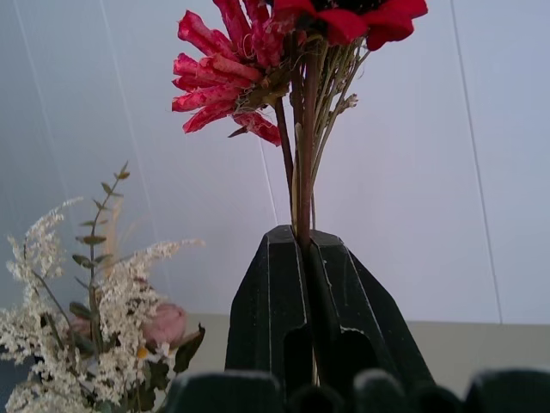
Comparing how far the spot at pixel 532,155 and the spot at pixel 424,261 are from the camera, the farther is the spot at pixel 424,261.
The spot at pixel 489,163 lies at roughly 53.4 centimeters from the camera.
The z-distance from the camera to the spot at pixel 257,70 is 9.0 centimeters.
